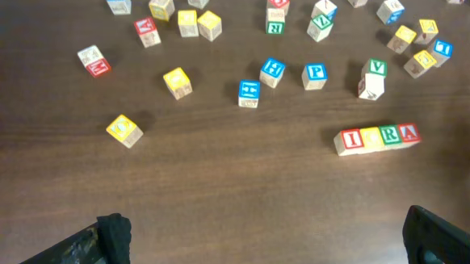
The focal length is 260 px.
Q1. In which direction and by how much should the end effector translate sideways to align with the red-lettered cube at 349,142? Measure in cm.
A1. 13.1 cm right

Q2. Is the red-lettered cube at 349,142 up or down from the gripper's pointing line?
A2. down

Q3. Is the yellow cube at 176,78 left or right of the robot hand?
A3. left

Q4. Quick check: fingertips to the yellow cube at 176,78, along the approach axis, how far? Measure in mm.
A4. 322 mm

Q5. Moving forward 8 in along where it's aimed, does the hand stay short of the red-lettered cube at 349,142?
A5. yes

